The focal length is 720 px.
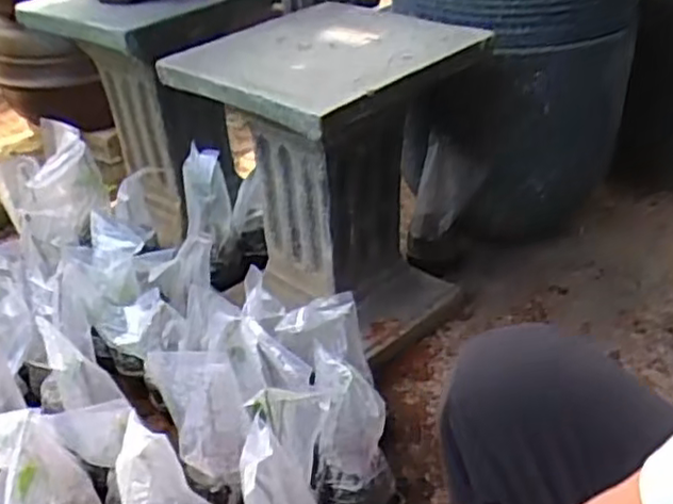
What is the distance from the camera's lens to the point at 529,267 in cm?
137.3

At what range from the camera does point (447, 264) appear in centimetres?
127.9

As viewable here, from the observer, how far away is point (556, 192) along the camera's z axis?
1.249 m

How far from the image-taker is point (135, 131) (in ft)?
4.494

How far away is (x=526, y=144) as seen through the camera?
1.164 metres

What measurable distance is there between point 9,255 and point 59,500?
0.436 m

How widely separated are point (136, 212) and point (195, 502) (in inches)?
25.09

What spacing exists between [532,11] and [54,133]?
0.916 meters

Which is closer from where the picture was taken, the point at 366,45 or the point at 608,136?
the point at 366,45

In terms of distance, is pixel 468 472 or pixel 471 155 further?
pixel 471 155

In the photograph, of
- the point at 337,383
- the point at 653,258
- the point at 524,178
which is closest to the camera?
the point at 337,383

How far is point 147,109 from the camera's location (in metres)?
1.261

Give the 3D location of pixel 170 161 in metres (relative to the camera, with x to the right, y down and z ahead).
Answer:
(-0.304, -0.166, 1.312)

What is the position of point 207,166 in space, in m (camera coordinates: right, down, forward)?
(-0.203, -0.133, 1.121)

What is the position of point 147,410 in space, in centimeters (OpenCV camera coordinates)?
(-27.1, 22.7, 101.7)

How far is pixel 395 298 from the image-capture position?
1116 mm

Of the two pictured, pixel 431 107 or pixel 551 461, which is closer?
pixel 551 461

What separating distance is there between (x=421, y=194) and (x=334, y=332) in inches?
17.67

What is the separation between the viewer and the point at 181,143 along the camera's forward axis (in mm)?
1288

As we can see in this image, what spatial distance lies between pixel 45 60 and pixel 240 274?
69.5 cm

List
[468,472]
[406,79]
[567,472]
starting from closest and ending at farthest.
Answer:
[567,472], [468,472], [406,79]

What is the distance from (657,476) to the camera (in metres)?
0.327

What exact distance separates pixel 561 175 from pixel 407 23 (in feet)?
1.197
